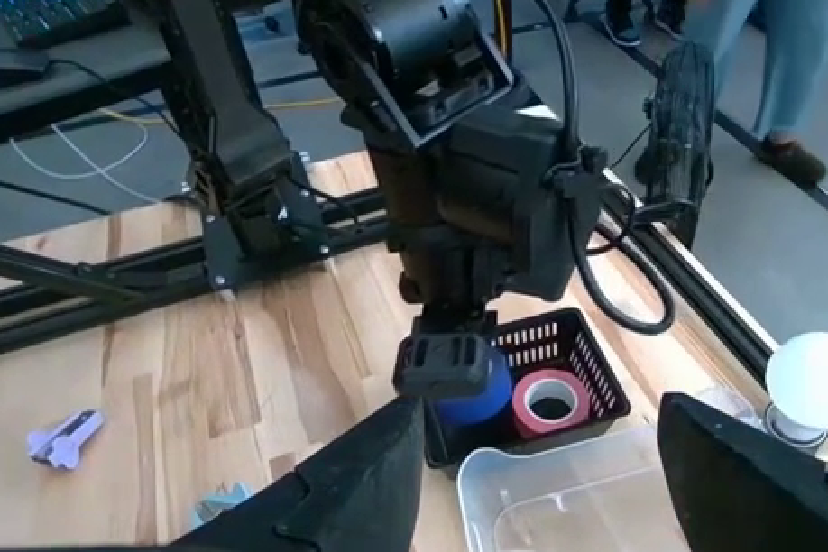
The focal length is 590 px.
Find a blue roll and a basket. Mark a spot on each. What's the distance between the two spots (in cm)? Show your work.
Blue roll: pixel (469, 414), depth ~ 43.5 cm
Basket: pixel (545, 341), depth ~ 51.2 cm
Gap across the image ~ 8.0 cm
Depth gap = 51.2 - 43.5 = 7.7 cm
Straight-line distance = sqrt(gap across the image**2 + depth gap**2) = sqrt(8.0**2 + 7.7**2) = 11.1 cm
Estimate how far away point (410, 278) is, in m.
0.382
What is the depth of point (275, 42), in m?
2.841
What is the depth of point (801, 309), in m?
1.666
